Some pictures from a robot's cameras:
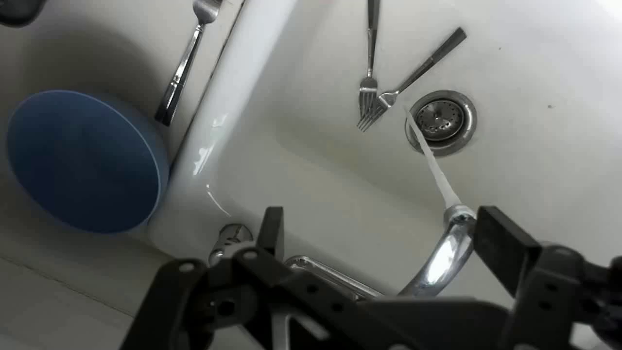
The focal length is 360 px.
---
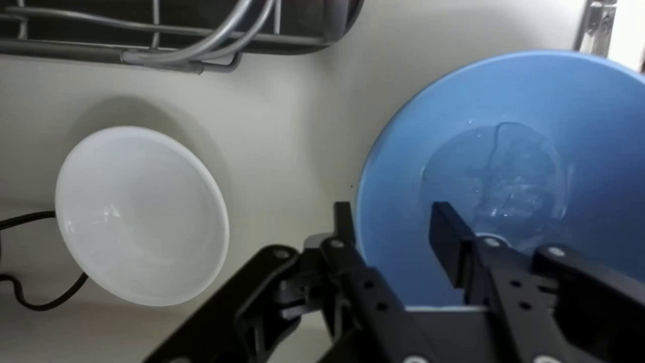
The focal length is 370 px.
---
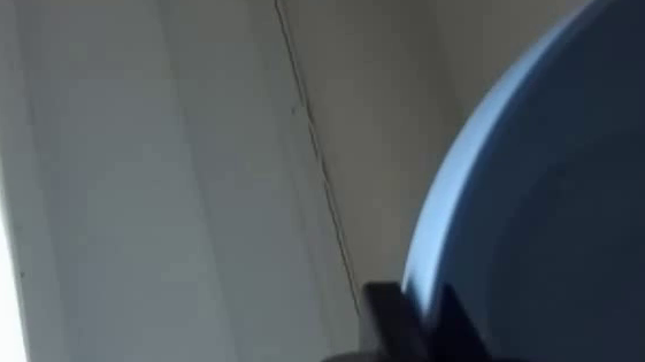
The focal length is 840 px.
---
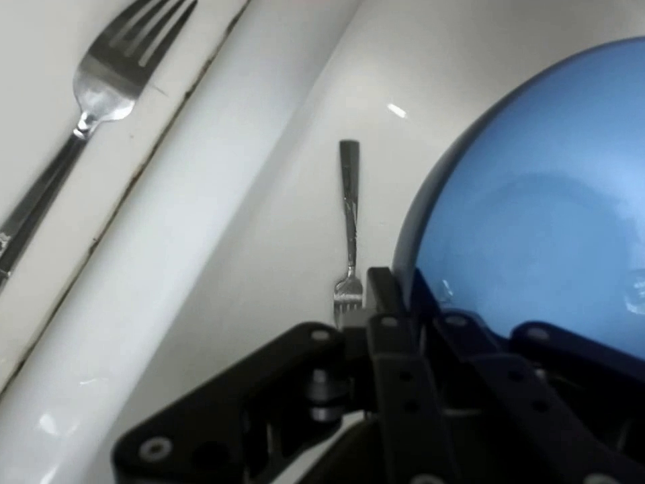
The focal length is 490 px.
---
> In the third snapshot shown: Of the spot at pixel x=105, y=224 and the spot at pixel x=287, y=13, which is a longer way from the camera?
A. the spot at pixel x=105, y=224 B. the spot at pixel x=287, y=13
B.
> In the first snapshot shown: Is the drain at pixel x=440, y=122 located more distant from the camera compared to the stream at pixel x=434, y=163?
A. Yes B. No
A.
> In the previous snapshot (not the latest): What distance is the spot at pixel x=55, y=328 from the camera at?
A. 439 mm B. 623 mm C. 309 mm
C.
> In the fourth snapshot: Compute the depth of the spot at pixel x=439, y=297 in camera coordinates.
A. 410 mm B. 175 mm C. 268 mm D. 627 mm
B.
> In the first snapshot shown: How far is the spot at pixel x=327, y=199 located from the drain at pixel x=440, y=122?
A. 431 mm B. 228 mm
B.
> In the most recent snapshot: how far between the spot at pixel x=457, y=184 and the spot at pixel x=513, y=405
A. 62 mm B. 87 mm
B.
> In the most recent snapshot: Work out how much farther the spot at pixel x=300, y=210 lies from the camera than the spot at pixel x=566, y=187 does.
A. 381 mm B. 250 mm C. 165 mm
B.
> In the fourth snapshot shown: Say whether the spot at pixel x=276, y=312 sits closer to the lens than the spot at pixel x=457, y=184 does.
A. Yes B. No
B.
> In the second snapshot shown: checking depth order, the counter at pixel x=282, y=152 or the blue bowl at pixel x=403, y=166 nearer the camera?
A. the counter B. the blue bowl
B.
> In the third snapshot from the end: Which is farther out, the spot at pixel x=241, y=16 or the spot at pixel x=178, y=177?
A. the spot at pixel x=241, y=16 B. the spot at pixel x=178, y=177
B.
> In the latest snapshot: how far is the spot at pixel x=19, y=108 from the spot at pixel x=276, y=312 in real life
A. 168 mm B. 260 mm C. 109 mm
B.
